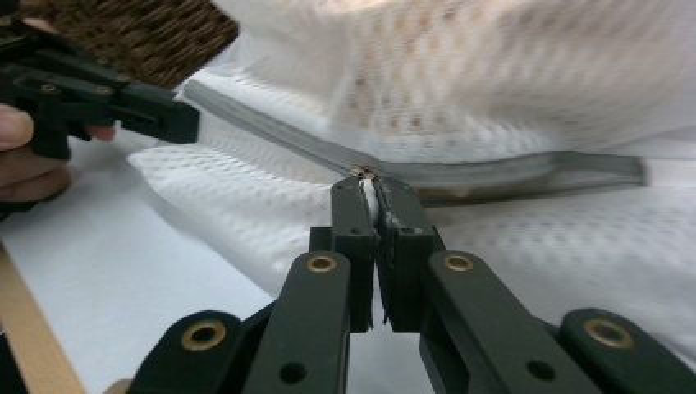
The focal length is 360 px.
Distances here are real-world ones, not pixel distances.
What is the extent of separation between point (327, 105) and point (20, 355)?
179 mm

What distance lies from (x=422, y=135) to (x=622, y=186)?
0.192 ft

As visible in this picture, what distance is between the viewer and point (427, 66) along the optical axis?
119 millimetres

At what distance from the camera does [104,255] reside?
0.191 metres

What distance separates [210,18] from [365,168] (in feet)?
0.841

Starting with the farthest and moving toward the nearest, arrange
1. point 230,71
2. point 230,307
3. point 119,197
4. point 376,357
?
point 119,197 → point 230,71 → point 230,307 → point 376,357

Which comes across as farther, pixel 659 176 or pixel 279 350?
pixel 659 176

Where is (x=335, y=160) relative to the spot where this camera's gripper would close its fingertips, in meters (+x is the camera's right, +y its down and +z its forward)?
(-0.013, -0.020, 0.020)

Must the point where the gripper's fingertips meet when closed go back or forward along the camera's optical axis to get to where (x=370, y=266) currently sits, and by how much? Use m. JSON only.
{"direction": "back", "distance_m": 0.035}

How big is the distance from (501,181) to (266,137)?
0.350ft

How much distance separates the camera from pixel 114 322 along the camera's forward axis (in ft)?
0.524

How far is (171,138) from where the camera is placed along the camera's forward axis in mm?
200

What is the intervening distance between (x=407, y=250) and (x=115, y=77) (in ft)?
0.640

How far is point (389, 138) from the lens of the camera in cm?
10.8

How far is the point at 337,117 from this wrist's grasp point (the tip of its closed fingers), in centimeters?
3.9

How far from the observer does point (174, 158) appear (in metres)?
0.194

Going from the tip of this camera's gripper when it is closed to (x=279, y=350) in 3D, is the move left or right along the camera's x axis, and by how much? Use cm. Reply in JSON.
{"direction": "left", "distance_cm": 1.8}

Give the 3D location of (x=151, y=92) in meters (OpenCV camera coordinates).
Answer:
(-0.107, -0.057, 0.194)

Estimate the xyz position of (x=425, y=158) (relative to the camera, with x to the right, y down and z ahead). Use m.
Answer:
(0.023, -0.011, 0.106)

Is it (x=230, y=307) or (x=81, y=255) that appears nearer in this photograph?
(x=230, y=307)

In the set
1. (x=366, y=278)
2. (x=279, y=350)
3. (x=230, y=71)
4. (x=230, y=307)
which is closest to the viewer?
(x=279, y=350)

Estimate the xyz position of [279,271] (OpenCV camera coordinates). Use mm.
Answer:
(-26, 28, 135)

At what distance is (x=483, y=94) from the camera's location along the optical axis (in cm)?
11.0

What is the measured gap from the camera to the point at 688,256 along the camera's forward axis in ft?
0.282

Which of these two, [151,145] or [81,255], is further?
[151,145]

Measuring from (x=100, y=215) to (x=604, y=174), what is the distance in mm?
250

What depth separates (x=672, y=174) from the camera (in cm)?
9.7
